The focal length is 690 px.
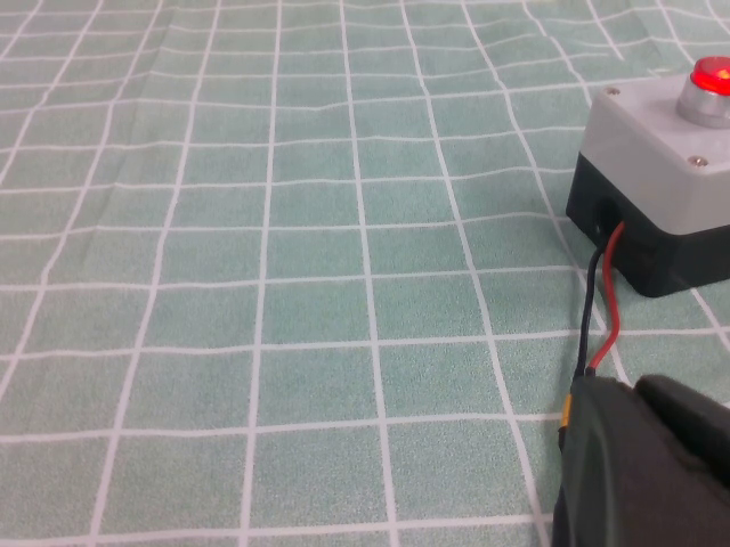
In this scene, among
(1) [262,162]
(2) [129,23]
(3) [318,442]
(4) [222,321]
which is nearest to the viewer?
(3) [318,442]

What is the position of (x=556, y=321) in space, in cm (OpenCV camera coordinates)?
(8.0, 1.8, 29.7)

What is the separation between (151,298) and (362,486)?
0.147 m

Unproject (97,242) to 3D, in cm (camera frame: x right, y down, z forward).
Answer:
(-14.2, -2.0, 36.7)

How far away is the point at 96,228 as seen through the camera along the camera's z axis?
0.376m

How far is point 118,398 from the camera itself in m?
0.287

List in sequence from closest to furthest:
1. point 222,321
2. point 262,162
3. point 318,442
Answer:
point 318,442 → point 222,321 → point 262,162

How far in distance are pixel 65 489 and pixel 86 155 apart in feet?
0.792

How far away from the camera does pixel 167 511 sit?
0.811 ft

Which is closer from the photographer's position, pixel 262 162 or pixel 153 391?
pixel 153 391

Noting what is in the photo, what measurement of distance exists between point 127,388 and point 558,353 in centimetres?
17.9

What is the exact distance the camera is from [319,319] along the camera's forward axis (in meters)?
0.311

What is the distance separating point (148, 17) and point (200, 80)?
0.134 m

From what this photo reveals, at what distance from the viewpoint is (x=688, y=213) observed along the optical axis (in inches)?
10.60

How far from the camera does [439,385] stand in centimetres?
27.7

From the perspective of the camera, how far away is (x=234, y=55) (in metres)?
0.521

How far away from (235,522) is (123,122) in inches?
12.18

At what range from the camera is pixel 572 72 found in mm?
458

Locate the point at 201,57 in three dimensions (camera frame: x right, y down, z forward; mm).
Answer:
(-124, -167, 522)

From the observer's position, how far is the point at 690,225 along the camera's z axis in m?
0.273

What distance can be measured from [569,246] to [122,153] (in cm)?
27.4

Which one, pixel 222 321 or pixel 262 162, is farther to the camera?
pixel 262 162

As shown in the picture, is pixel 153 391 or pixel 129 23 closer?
pixel 153 391
